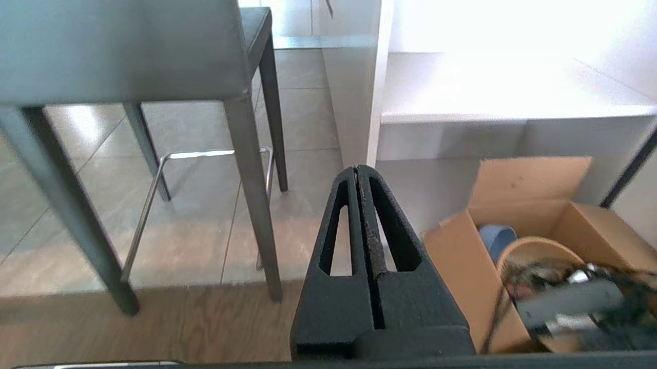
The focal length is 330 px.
**How far are the surface at <235, 325> and the surface at <560, 184> from each other? Answer in metres. Just the number.**
0.797

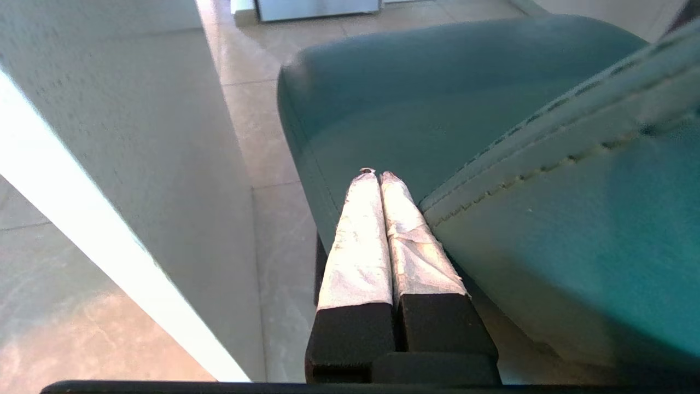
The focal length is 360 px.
**How far are the surface at <252, 177> and the surface at <157, 365> from each other? Answer in metres. Just the number.**
0.568

